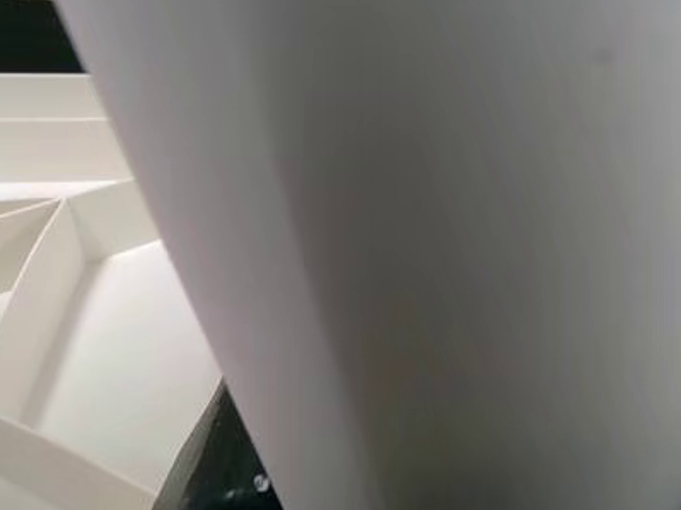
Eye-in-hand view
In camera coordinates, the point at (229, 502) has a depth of 2.5 in.
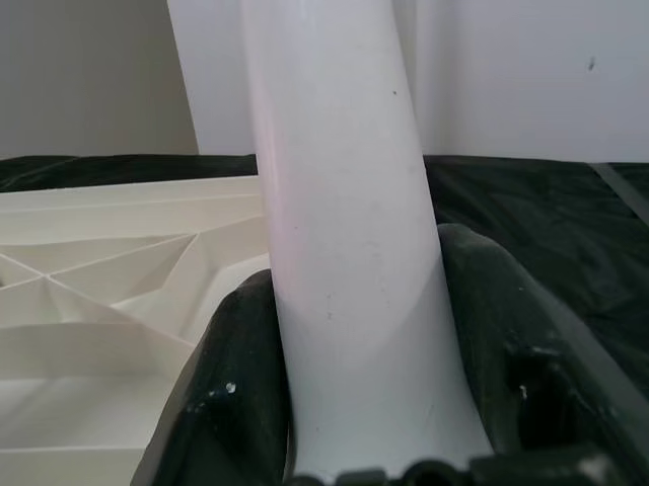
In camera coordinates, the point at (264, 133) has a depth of 3.1 in.
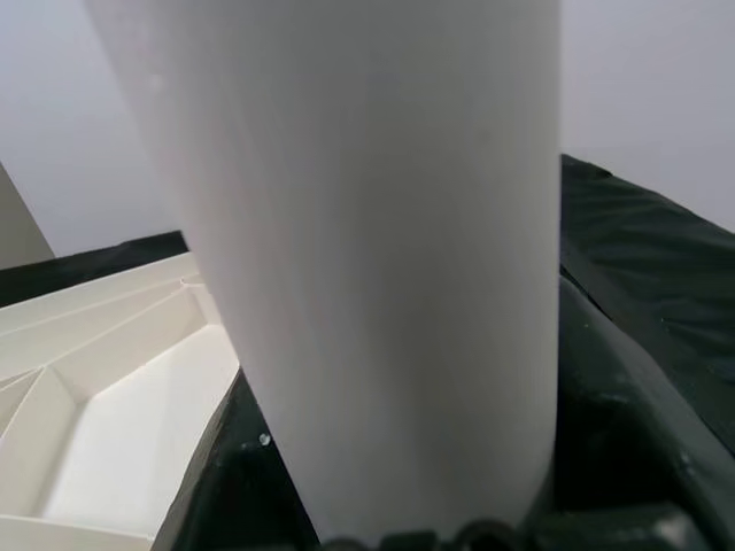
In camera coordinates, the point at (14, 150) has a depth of 20.0 in.
